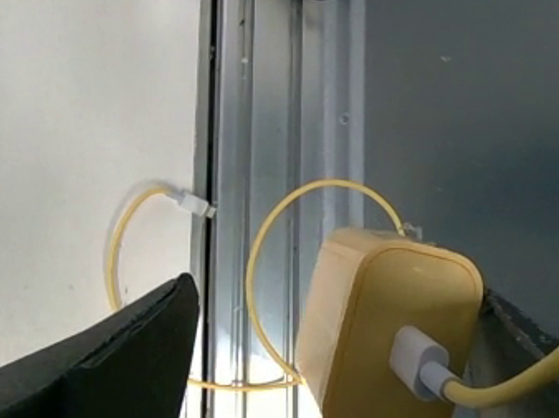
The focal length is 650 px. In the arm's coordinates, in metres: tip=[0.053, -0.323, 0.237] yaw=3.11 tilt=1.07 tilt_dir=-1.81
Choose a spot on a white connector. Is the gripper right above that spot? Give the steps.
White connector: pixel (417, 362)
Going straight down, the gripper lands at: (330, 297)
Gap right in the image: about 0.005 m
Gap up in the image: about -0.013 m
Image right, in the arm's axes = (cos(yaw), sin(yaw)) = (cos(3.11), sin(3.11)) = (-1.000, 0.032)
Image up, in the arm's axes = (-sin(yaw), cos(yaw)) = (-0.032, -1.000)
Move = gap right * image right + gap up * image up = 0.005 * (-1.000, 0.032) + (-0.013) * (-0.032, -1.000) = (-0.005, 0.013) m
Goal = tip + move = (0.053, -0.323) + (-0.005, 0.013) = (0.048, -0.310) m
Length of the move = sqrt((-0.005)^2 + 0.013^2) = 0.014 m
Lined up (within 0.02 m)? 0.014 < 0.02, so yes
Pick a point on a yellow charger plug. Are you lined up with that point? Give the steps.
Yellow charger plug: pixel (387, 341)
Going straight down, the gripper lands at: (330, 297)
Gap right in the image: about 0.003 m
Gap up in the image: about -0.009 m
Image right, in the arm's axes = (cos(yaw), sin(yaw)) = (cos(3.11), sin(3.11)) = (-1.000, 0.032)
Image up, in the arm's axes = (-sin(yaw), cos(yaw)) = (-0.032, -1.000)
Move = gap right * image right + gap up * image up = 0.003 * (-1.000, 0.032) + (-0.009) * (-0.032, -1.000) = (-0.003, 0.009) m
Goal = tip + move = (0.053, -0.323) + (-0.003, 0.009) = (0.050, -0.314) m
Length of the move = sqrt((-0.003)^2 + 0.009^2) = 0.009 m
Lined up (within 0.02 m)? 0.009 < 0.02, so yes
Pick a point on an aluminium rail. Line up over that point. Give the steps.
Aluminium rail: pixel (277, 68)
Going straight down, the gripper lands at: (330, 297)
Gap right in the image: about 0.034 m (as if seen from straight overhead; perspective puts the point's pixel left of the landing spot)
Gap up in the image: about 0.141 m
Image right, in the arm's axes = (cos(yaw), sin(yaw)) = (cos(3.11), sin(3.11)) = (-1.000, 0.032)
Image up, in the arm's axes = (-sin(yaw), cos(yaw)) = (-0.032, -1.000)
Move = gap right * image right + gap up * image up = 0.034 * (-1.000, 0.032) + 0.141 * (-0.032, -1.000) = (-0.039, -0.140) m
Goal = tip + move = (0.053, -0.323) + (-0.039, -0.140) = (0.014, -0.463) m
Length of the move = sqrt((-0.039)^2 + (-0.140)^2) = 0.145 m
Already lined up (within 0.02 m)? 0.145 >= 0.02, so no
